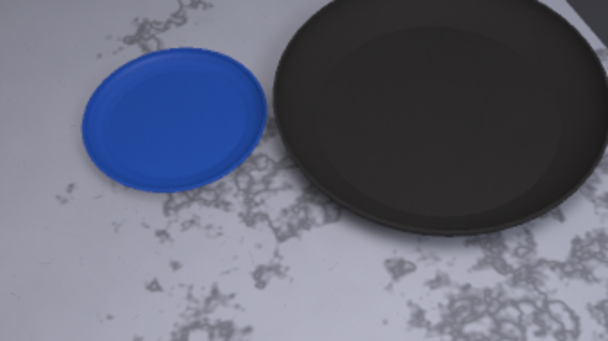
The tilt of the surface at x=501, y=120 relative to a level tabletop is 0°.
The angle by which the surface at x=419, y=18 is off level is 28°.
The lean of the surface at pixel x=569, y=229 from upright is 90°.
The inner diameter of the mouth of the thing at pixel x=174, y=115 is 5 inches.
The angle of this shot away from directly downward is 36°.
